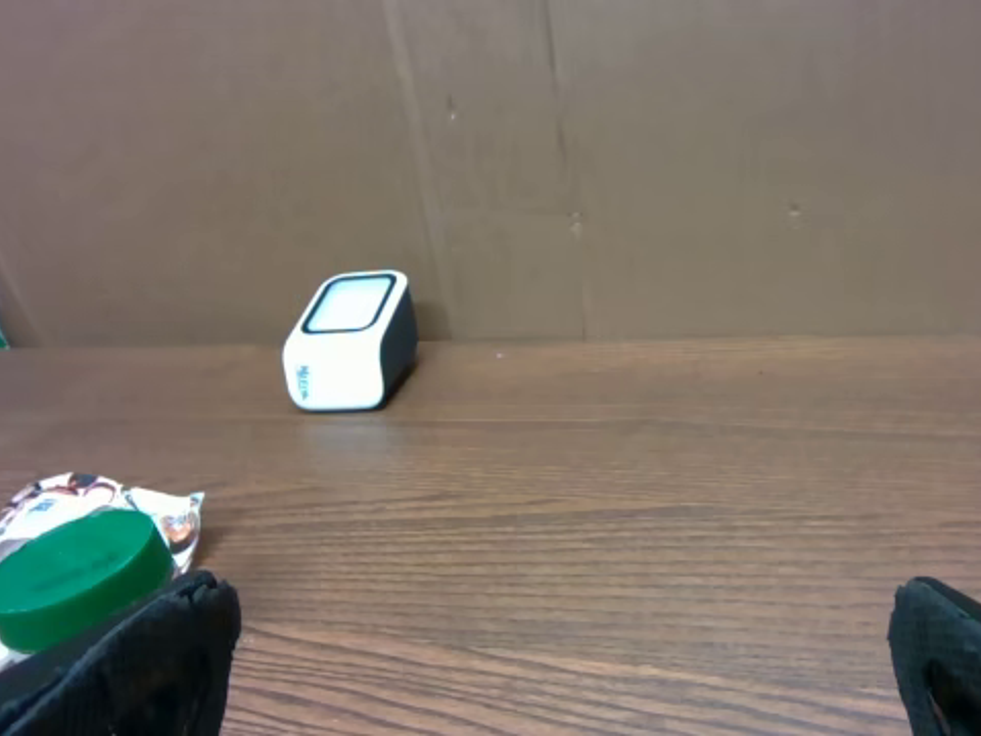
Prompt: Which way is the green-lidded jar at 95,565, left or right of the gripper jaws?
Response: left

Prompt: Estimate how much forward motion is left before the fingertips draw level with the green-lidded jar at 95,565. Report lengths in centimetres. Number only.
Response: 14.8

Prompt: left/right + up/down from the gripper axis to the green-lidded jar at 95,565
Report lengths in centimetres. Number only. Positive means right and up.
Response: (-20.8, -12.5)

